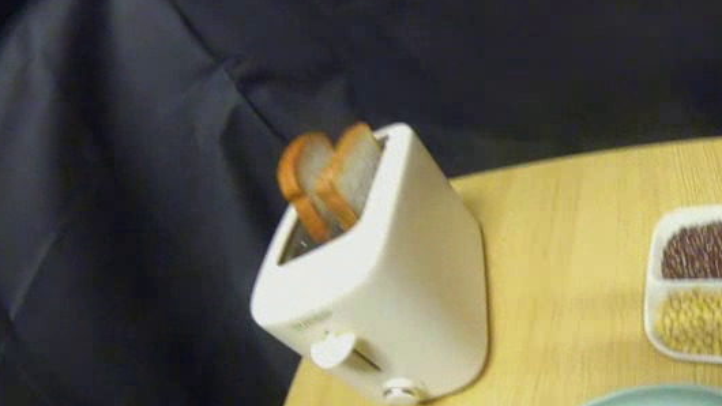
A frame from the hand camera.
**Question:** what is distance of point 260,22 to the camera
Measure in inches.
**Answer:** 28.6 inches

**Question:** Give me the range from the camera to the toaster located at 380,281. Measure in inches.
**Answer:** 10.9 inches

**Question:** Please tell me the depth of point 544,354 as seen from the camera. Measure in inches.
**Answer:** 12.8 inches

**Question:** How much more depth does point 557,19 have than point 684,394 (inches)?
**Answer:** 11.8 inches

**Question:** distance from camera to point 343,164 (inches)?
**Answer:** 13.4 inches

